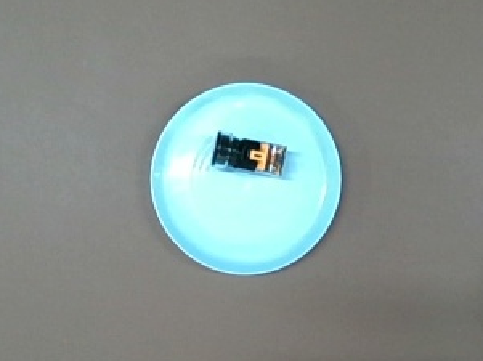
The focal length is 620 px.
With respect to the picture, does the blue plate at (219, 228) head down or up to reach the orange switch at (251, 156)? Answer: Up.
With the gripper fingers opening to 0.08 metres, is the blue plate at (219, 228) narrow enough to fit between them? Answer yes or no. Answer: No.
